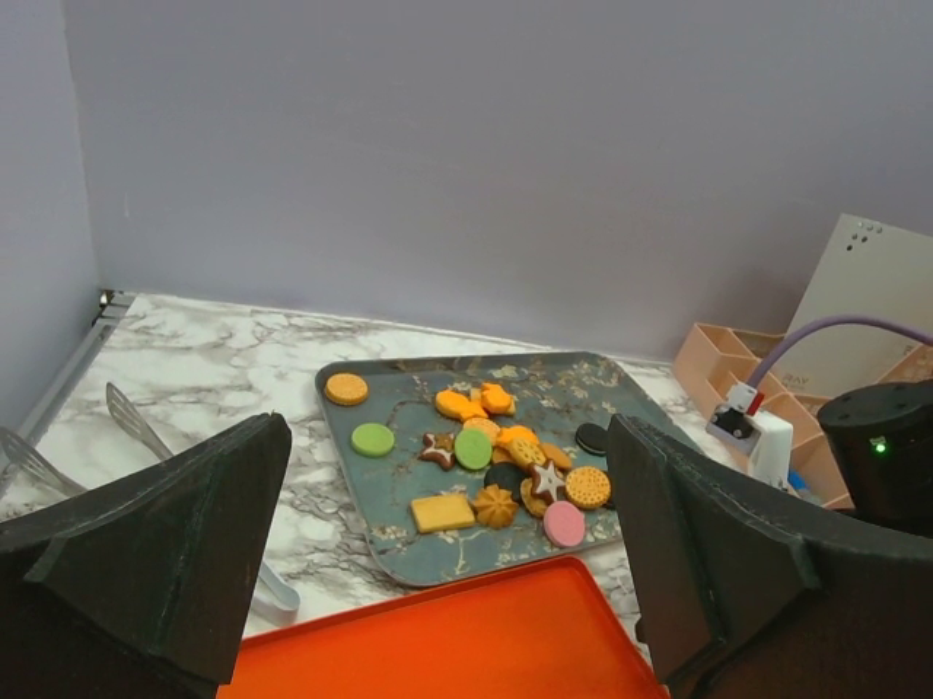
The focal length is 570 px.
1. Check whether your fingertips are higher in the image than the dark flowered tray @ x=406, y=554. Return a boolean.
True
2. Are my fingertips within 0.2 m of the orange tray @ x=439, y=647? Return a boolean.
False
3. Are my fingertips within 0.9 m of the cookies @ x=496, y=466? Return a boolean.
True
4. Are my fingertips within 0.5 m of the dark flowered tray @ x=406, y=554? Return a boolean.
True
